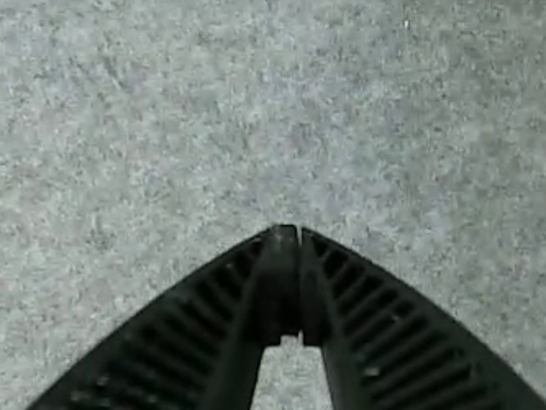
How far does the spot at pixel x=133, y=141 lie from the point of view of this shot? 343 millimetres
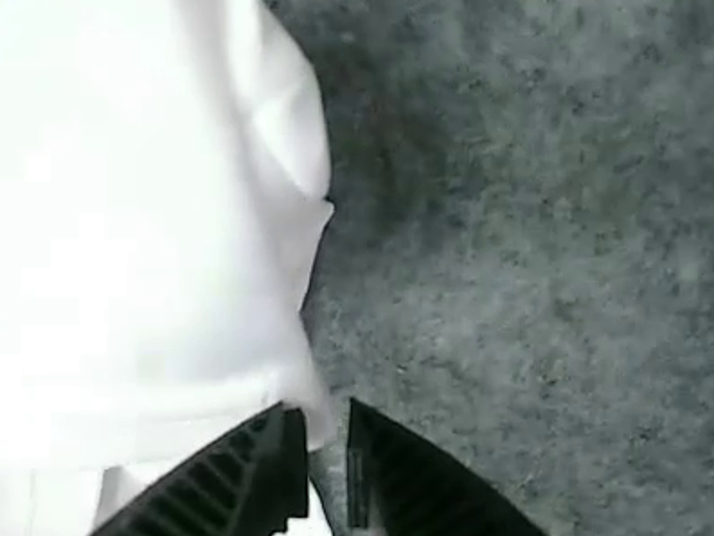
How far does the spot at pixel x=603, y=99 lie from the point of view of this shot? 136 millimetres
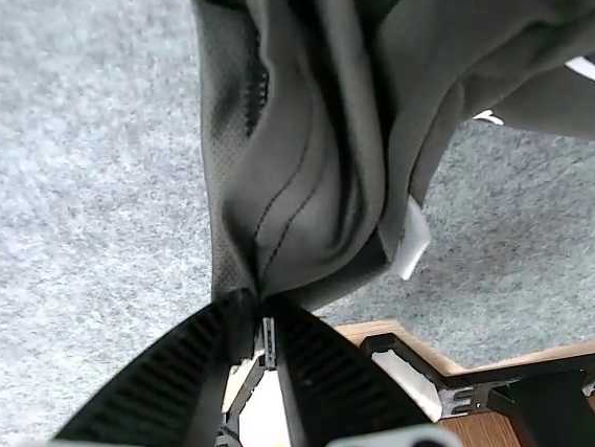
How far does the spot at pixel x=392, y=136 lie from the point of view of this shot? 135 millimetres
